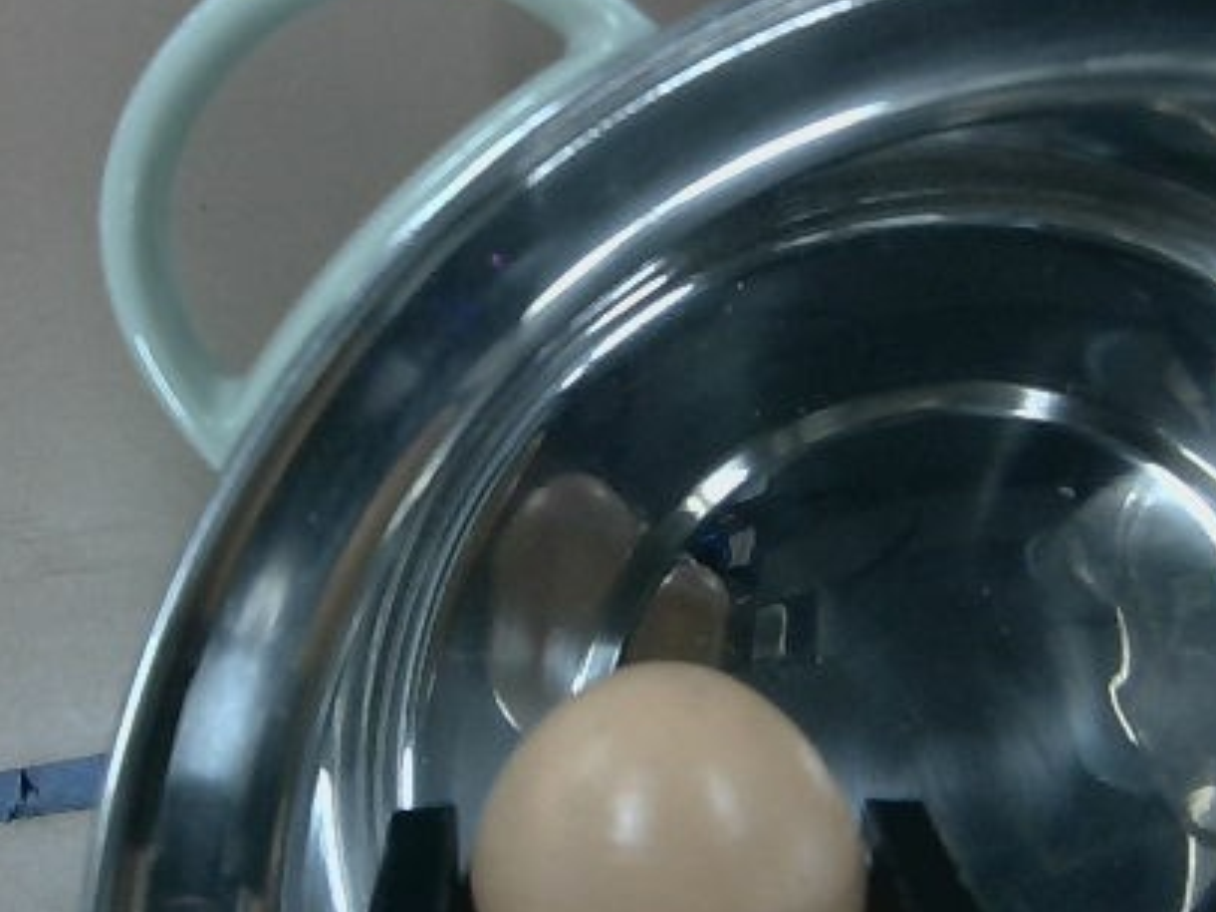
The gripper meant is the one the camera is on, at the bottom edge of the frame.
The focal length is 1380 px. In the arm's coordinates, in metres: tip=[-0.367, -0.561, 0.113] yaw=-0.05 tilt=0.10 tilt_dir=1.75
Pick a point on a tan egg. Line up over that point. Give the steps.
Tan egg: at (670, 856)
Where the gripper would land: (655, 892)
Gap right in the picture ~ 0.000 m
Gap up in the picture ~ 0.013 m
Picture right, in the arm's axes = (cos(yaw), sin(yaw)) = (cos(-0.05), sin(-0.05)) = (0.999, -0.050)
Picture up, in the arm's axes = (-sin(yaw), cos(yaw)) = (0.050, 0.999)
Move = gap right * picture right + gap up * picture up = 0.000 * (0.999, -0.050) + 0.013 * (0.050, 0.999) = (0.001, 0.013) m
Goal = tip + move = (-0.367, -0.561) + (0.001, 0.013) = (-0.366, -0.548) m
Length of the move = sqrt(0.001**2 + 0.013**2) = 0.013 m
Lined up before the move (within 0.02 m)? 0.013 < 0.02, so yes
